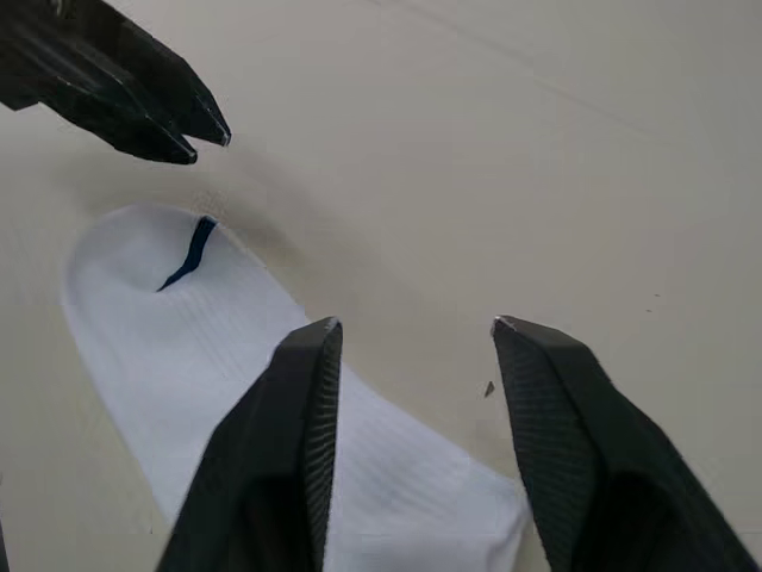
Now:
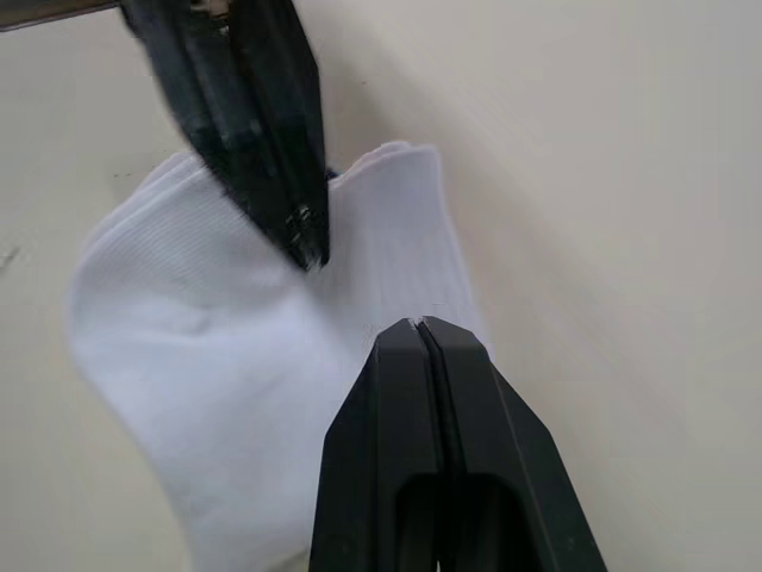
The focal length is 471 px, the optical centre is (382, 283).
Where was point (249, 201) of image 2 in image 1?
moved
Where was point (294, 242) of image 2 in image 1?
moved
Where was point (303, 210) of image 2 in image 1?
moved
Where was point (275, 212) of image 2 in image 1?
moved
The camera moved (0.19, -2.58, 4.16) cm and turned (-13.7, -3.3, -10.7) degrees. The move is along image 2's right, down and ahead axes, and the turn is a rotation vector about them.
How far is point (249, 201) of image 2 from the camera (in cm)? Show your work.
In image 1: it moved, so can't triangulate
Estimated depth ≈ 9.5 cm
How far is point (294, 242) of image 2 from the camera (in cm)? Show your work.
In image 1: it moved, so can't triangulate
Estimated depth ≈ 10.3 cm
